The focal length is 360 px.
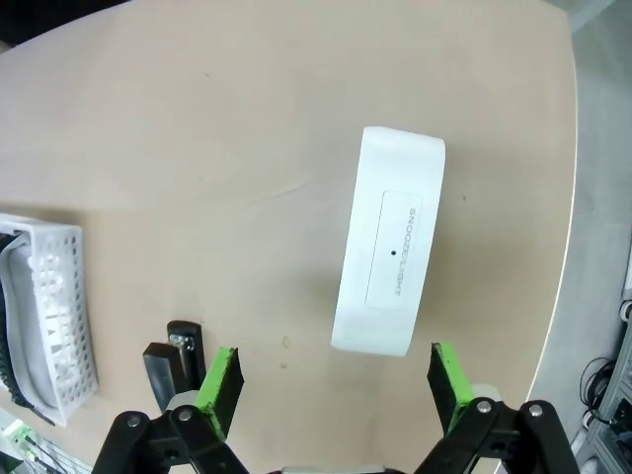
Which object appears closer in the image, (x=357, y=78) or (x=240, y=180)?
(x=357, y=78)

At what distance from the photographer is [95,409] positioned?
1.166ft

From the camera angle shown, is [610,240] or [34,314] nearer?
[34,314]

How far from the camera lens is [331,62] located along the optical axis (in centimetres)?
25.1

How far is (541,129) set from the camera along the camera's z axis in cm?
22.9

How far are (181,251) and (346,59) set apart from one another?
208mm

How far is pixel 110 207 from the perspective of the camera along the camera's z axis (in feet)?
0.99

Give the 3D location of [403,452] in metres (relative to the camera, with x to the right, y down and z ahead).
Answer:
(0.082, 0.197, 0.291)

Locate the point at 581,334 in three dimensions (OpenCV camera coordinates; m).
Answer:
(1.010, 0.343, 1.072)

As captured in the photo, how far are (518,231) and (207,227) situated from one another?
248 millimetres

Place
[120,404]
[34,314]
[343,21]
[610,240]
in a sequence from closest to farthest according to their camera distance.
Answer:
[343,21] < [34,314] < [120,404] < [610,240]

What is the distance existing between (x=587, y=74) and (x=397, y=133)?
1.28 metres

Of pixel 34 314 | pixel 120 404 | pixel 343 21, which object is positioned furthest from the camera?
pixel 120 404

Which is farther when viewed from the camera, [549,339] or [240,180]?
[549,339]

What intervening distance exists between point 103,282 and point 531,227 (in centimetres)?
39.3

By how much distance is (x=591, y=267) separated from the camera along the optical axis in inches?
40.50

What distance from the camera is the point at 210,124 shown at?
0.897 ft

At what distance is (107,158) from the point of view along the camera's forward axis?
0.970 feet

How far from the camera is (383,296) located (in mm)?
198

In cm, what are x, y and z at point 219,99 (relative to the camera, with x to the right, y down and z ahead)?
(-7.9, -11.9, 26.9)

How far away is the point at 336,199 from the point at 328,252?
0.132 feet

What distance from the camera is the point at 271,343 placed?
29.2 centimetres

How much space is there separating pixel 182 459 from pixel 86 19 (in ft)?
1.40
